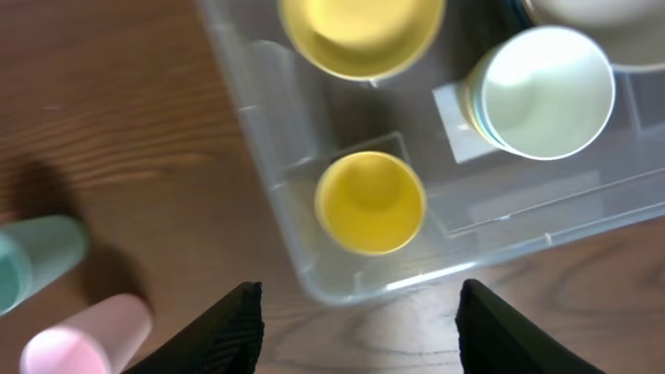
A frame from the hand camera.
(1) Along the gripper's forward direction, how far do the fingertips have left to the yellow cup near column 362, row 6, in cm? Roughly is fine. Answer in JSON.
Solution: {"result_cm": 27}
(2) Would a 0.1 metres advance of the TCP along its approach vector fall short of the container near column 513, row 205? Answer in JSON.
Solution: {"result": true}
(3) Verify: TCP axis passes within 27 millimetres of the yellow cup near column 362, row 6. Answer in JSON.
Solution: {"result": false}
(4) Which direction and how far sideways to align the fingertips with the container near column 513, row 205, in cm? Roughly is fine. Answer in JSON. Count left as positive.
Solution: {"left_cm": -16}
